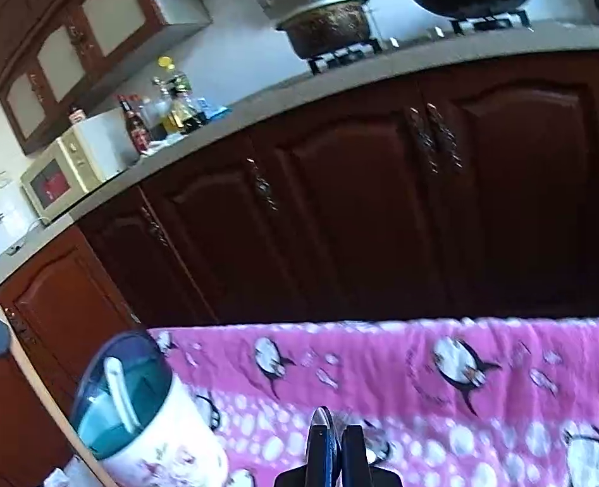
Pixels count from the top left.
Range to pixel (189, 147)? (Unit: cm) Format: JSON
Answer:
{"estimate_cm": 95.0}
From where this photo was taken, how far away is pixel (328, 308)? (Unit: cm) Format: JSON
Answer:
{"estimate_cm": 108.6}
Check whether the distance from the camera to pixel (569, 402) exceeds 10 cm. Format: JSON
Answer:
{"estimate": true}
